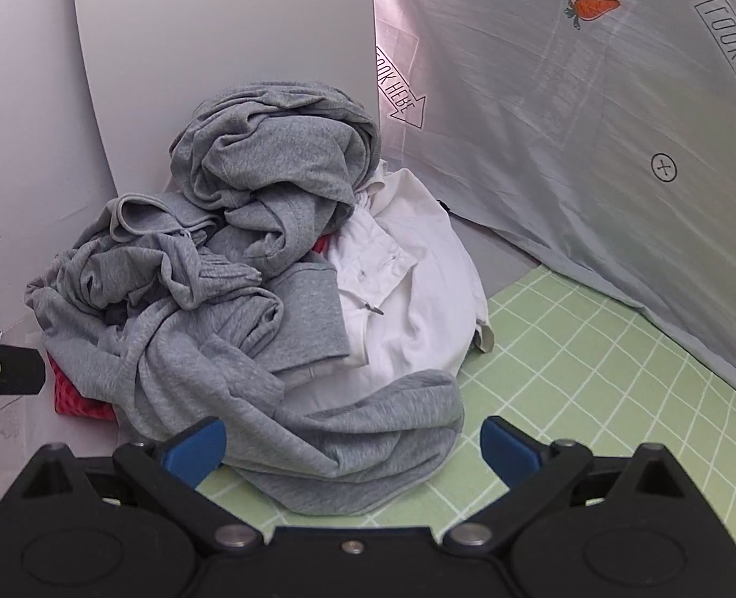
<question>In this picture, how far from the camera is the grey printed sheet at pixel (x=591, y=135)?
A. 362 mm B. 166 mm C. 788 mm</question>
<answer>A</answer>
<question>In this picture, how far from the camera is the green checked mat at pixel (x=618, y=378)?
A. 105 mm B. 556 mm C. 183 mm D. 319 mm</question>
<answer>D</answer>
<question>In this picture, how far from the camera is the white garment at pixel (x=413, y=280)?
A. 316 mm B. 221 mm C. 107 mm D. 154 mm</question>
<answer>A</answer>
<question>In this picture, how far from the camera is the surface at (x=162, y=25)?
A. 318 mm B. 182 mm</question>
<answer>A</answer>
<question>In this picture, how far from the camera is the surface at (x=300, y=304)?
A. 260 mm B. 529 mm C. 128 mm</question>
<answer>A</answer>
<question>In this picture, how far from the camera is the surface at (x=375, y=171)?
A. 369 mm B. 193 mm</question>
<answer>A</answer>
